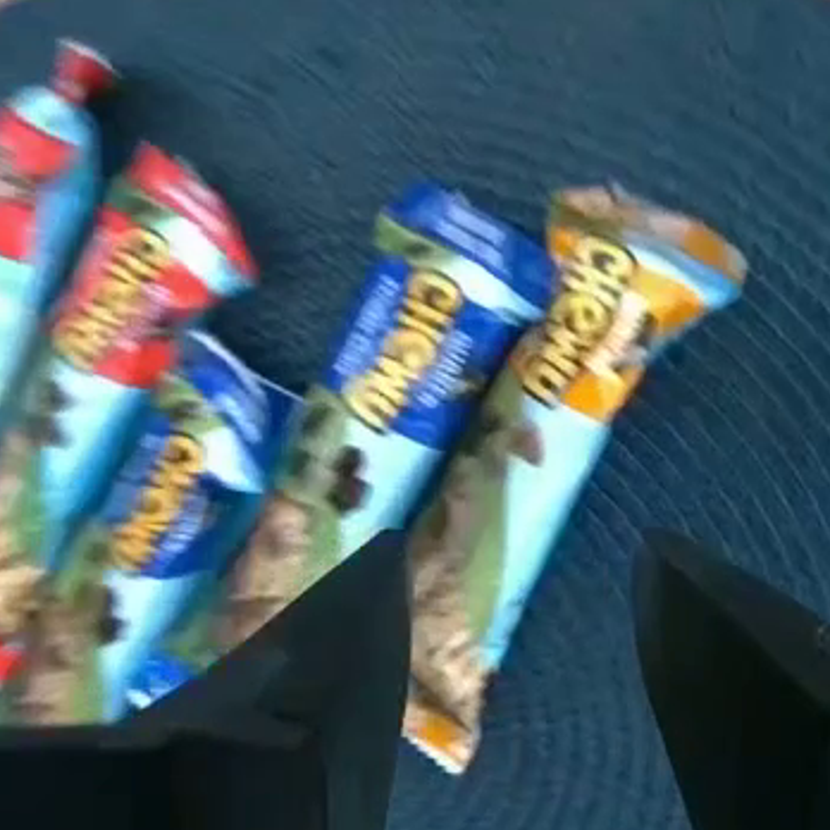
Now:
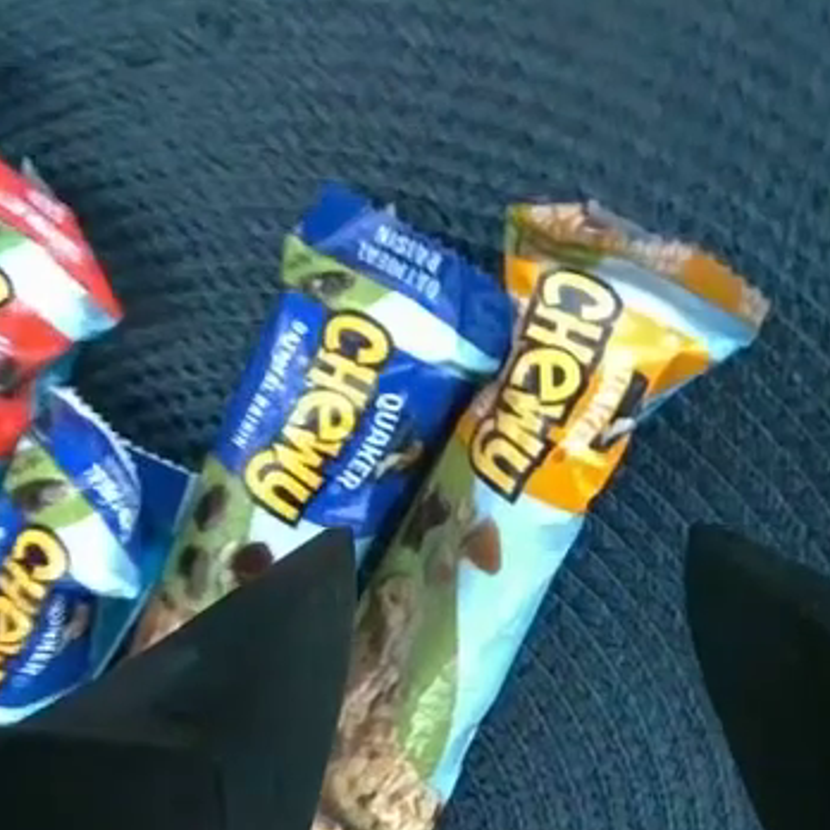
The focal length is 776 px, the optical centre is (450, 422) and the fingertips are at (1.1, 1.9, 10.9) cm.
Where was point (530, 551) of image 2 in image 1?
[566, 449]
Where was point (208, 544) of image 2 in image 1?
[315, 450]
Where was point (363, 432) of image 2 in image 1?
[438, 362]
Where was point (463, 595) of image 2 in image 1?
[514, 486]
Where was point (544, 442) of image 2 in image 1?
[577, 365]
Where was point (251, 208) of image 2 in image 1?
[353, 197]
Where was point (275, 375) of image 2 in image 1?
[371, 319]
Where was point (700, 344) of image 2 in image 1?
[696, 294]
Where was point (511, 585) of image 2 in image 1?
[551, 478]
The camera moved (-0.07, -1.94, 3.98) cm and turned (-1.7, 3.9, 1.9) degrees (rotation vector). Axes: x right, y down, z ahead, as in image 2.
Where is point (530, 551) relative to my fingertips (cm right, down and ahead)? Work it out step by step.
Match in image 1: (566, 449)
Lens distortion: small
With the camera's turn undone = (566, 449) rotated by (1.7, -3.9, -1.9) degrees = (513, 423)
Disparity in y = 423 - 551 = -128 px
Pixels from centre = 423 - 422 = 1 px
Depth = (focal length × move down - pixels from centre × move ahead) / disparity = (776 × (-1.94) - 1 × 3.98) / (-128) = (-1505.44 - 3.98) / (-128) = -1509.42 / (-128) = 11.8 cm
Right of the camera = (x - centre x) × depth / focal length = (530 - 450) × 11.8 / 776 = 1.2 cm
Down from the camera = (y - centre y) × depth / focal length = (551 - 422) × 11.8 / 776 = 2.0 cm
Offset = (right, down, depth) - fingertips = (1.2, 2.0, 11.8) - (1.1, 1.9, 10.9) = (0.1, 0.1, 0.9) cm
Between the fingers? maybe
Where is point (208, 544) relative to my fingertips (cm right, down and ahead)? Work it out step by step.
Match in image 1: (315, 450)
Lens distortion: small
With the camera's turn undone = (315, 450) rotated by (1.7, -3.9, -1.9) degrees = (261, 433)
Disparity in y = 433 - 544 = -111 px
Pixels from centre = 433 - 422 = 11 px
Depth = (focal length × move down - pixels from centre × move ahead) / disparity = (776 × (-1.94) - 11 × 3.98) / (-111) = (-1505.44 - 43.78) / (-111) = -1549.22 / (-111) = 14.0 cm
Right of the camera = (x - centre x) × depth / focal length = (208 - 450) × 14.0 / 776 = -4.4 cm
Down from the camera = (y - centre y) × depth / focal length = (544 - 422) × 14.0 / 776 = 2.2 cm
Offset = (right, down, depth) - fingertips = (-4.4, 2.2, 14.0) - (1.1, 1.9, 10.9) = (-5.5, 0.3, 3.1) cm
Between the fingers? no
